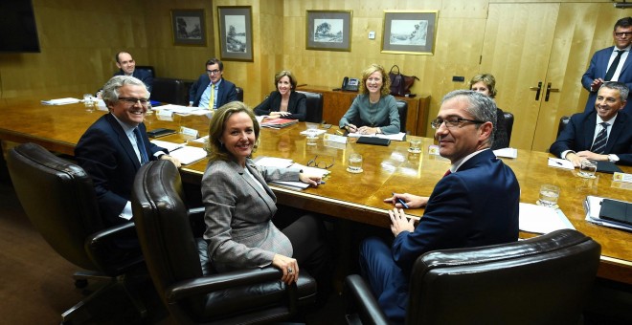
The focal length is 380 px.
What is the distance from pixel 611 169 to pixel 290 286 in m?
1.98

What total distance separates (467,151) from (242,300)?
0.96m

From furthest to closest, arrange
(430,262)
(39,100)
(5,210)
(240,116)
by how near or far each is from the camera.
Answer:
1. (39,100)
2. (5,210)
3. (240,116)
4. (430,262)

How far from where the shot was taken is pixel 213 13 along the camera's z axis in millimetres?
5949

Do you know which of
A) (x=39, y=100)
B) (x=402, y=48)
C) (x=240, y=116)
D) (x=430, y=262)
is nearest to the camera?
(x=430, y=262)

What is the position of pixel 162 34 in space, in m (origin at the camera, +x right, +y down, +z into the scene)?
(-2.69, -2.24, 6.70)

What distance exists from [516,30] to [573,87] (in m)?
0.96

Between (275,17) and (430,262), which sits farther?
(275,17)

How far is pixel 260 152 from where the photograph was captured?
240cm

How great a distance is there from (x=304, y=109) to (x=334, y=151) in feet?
4.34

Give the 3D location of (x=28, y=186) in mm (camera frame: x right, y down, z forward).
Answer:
(-1165, 99, 1547)

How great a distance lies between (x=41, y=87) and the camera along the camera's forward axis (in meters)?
5.48

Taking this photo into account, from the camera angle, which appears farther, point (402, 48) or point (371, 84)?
point (402, 48)

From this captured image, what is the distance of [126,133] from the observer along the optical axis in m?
1.95

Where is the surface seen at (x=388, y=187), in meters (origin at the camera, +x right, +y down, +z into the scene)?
(0.35, 0.12, 1.85)

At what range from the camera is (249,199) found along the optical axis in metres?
1.55

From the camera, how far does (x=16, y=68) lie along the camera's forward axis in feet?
16.9

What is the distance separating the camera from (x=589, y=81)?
3.92 m

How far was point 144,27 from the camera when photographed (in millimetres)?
6789

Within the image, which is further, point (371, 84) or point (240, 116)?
point (371, 84)

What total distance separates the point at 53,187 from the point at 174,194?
0.59m

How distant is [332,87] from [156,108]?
2821 millimetres

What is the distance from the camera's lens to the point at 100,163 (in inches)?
68.9
